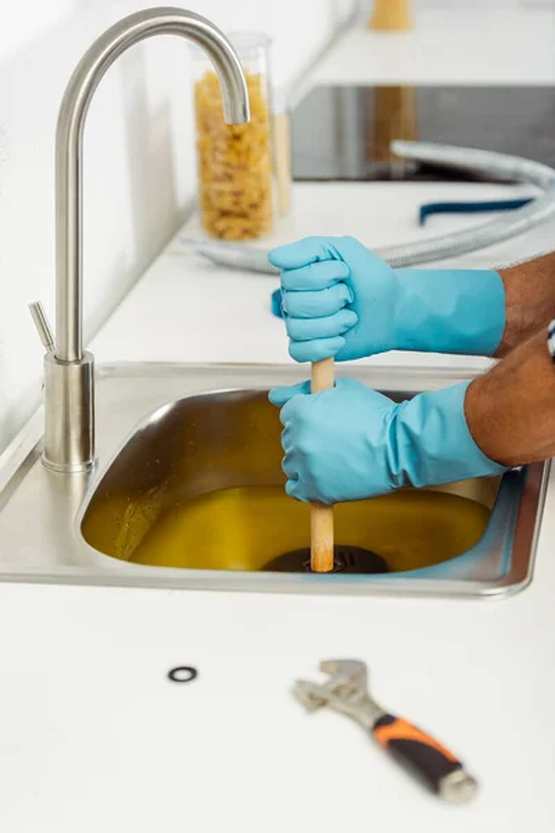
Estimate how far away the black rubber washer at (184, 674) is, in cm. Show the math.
Edges: (166, 677), (198, 672)
Actual size ≈ 2.5 cm
Size in pixels = √((198 − 166)² + (677 − 672)²) = 32 px
Focal length ≈ 2030 px
Distance = focal length × actual size / size in pixels = 2030 × 2.5 / 32 = 158.6 cm
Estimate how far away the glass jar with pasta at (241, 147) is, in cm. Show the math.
Edges: (230, 34), (237, 241)
Actual size ≈ 25.1 cm
Size in pixels = √((237 − 230)² + (241 − 34)²) = 207 px
Distance = focal length × actual size / size in pixels = 2030 × 25.1 / 207 = 246.1 cm
